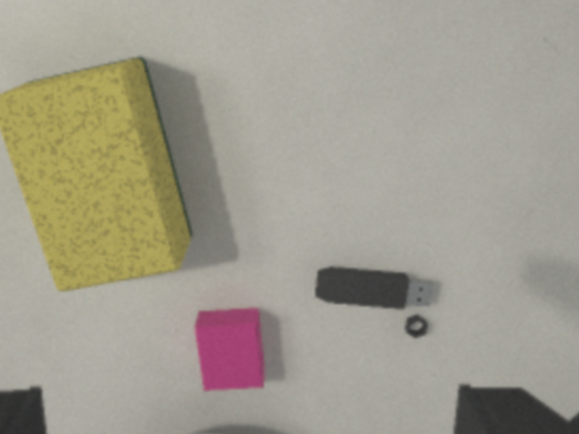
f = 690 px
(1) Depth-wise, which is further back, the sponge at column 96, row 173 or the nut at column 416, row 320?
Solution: The nut
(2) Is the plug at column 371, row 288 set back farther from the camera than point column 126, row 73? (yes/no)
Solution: Yes
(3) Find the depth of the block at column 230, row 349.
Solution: 321 millimetres
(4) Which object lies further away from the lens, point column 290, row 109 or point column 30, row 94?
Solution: Point column 290, row 109
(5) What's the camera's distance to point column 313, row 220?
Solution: 318 millimetres
